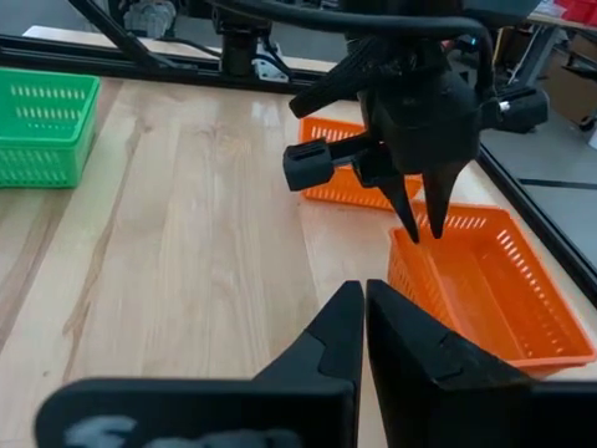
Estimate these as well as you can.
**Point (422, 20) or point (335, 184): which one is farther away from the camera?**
Point (335, 184)

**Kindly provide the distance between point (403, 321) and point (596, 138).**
About 3.578 metres

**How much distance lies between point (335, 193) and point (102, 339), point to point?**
About 0.269 metres

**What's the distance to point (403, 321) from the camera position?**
About 0.078 metres

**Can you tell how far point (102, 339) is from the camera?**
About 0.305 metres

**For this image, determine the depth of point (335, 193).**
About 0.458 metres

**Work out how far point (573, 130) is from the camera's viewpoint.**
About 3.028 metres

